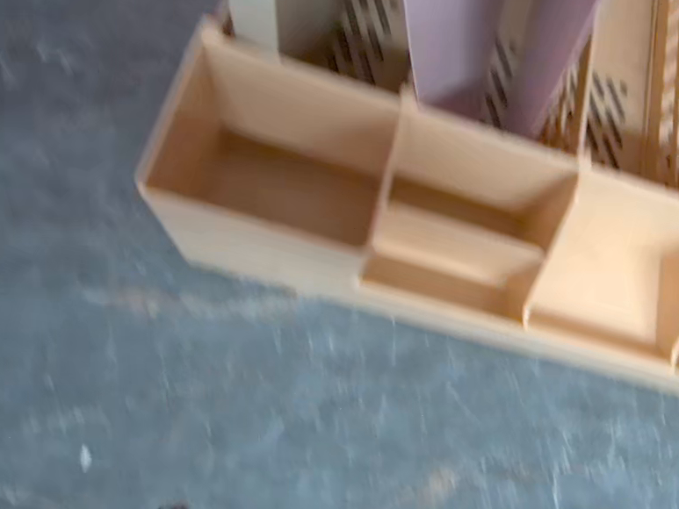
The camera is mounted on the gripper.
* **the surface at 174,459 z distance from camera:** 11.6 inches
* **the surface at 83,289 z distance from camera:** 12.3 inches
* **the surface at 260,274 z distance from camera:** 11.7 inches
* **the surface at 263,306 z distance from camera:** 12.3 inches
